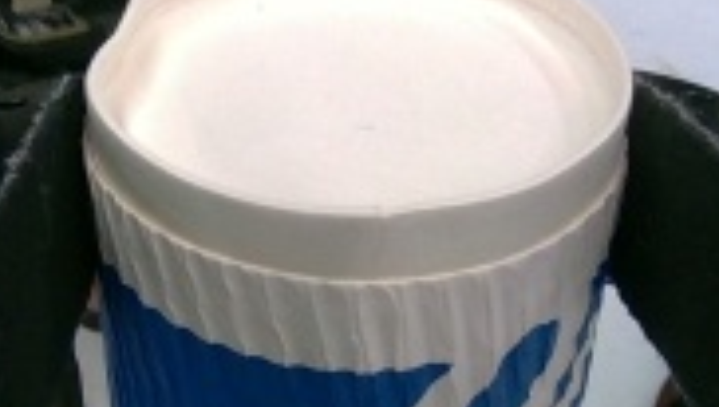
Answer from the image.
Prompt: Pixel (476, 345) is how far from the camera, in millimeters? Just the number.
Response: 84

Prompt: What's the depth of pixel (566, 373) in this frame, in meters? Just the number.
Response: 0.098

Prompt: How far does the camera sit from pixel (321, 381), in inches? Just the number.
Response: 3.3

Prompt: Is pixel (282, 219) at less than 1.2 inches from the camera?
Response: No

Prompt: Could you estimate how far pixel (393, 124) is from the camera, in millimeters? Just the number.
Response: 87

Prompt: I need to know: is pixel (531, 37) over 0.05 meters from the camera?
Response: Yes

